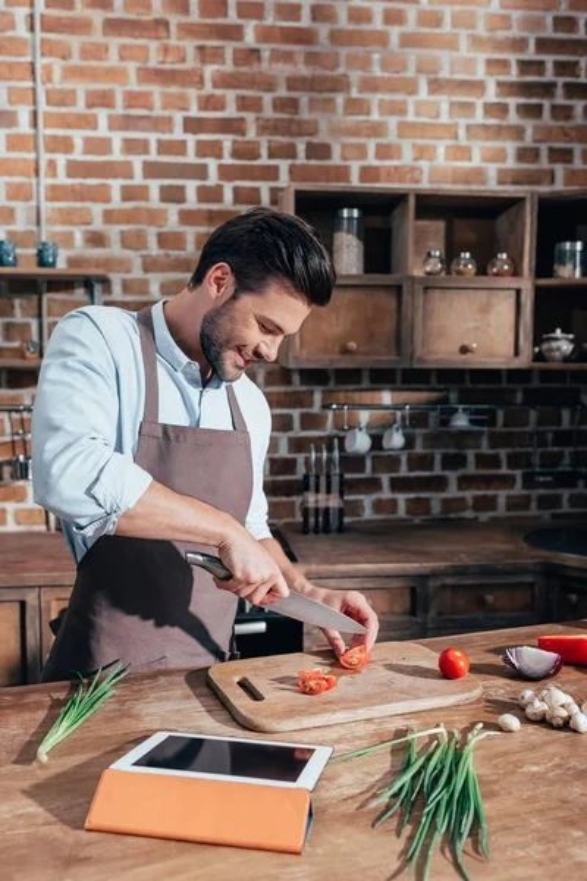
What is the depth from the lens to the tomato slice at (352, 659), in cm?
158.8
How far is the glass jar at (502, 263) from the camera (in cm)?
317.8
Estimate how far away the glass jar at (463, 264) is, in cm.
317.9
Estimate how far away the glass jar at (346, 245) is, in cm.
314.3
